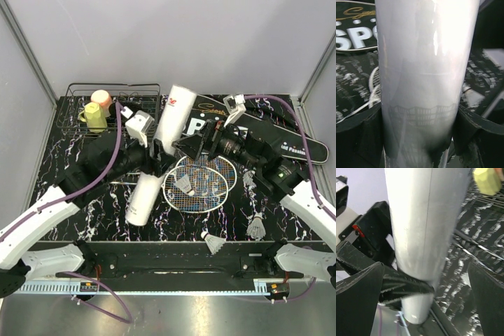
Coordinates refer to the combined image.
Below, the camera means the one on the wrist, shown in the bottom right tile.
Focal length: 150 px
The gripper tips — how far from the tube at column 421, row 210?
0.057 m.
